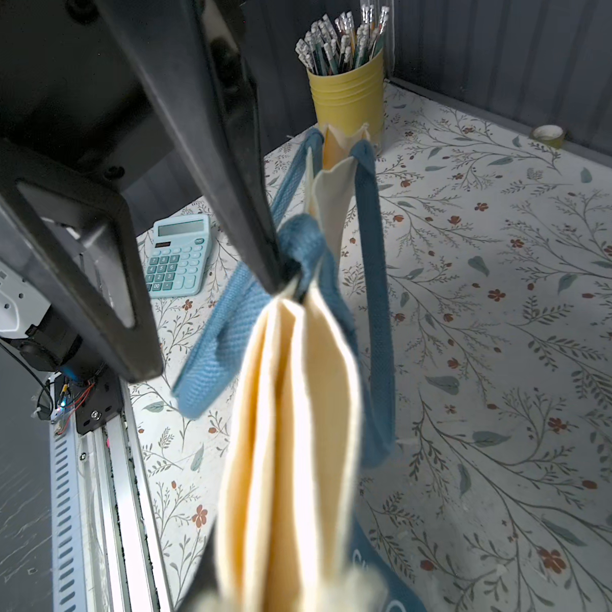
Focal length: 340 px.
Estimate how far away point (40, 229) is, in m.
0.082
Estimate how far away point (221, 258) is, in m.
0.593
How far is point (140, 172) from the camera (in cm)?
12.8
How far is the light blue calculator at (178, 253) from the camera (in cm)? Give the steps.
Physical size ~ 14.8 cm
Opposite edges: (178, 216), (178, 297)
Apparent size = 297 - 216 = 81 px
Distance = focal length * physical size / apparent size = 340 * 14.8 / 81 = 62.1 cm
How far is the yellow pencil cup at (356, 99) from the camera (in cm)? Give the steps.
Physical size ~ 10.8 cm
Opposite edges: (313, 101), (383, 99)
Apparent size = sqrt((383 - 313)**2 + (101 - 99)**2) = 70 px
Distance = focal length * physical size / apparent size = 340 * 10.8 / 70 = 52.5 cm
